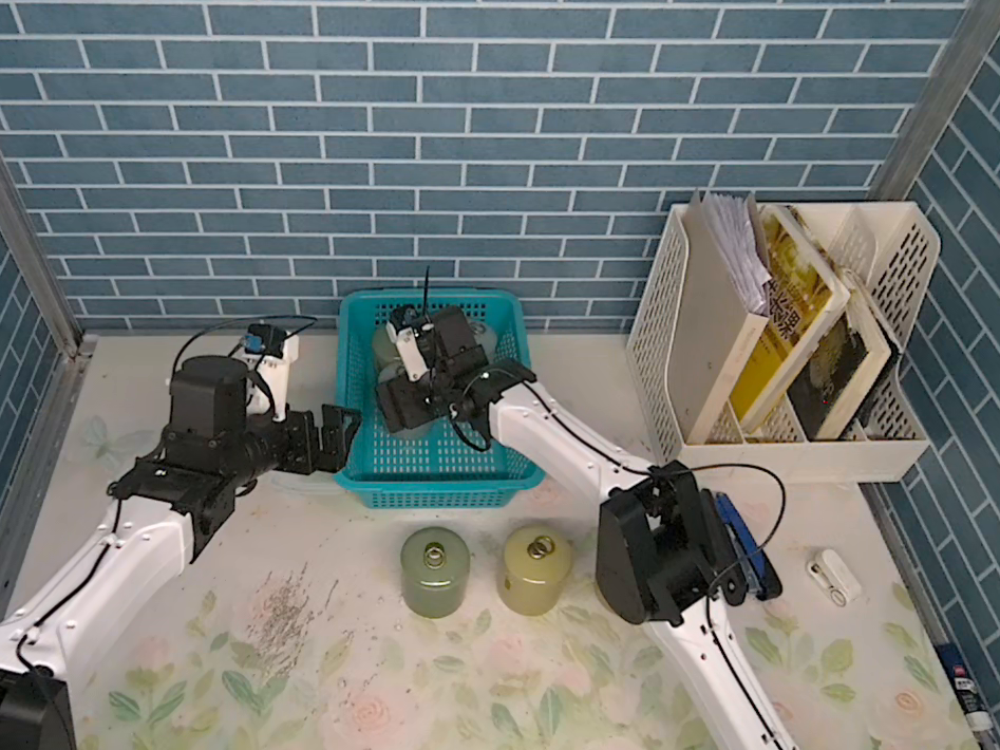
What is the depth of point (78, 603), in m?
0.499
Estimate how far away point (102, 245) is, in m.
1.143
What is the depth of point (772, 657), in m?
0.910
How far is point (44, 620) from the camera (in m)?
0.478
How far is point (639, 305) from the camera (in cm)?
114.4
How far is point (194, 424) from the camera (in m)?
0.652
